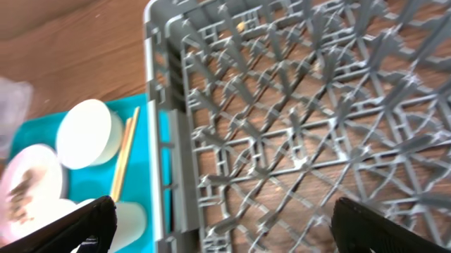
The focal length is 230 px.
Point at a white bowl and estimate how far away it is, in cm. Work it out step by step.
Location: (91, 128)
Edges: (56, 139), (122, 126)
Size in pixels = √((122 - 56)² + (139 - 126)²) = 67 px
Real size ≈ 11.9 cm
Distance = focal length · real size / size in pixels = 230 · 11.9 / 67 = 40.9 cm
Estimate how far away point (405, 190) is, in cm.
24.8
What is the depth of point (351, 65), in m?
0.29
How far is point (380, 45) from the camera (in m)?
0.23
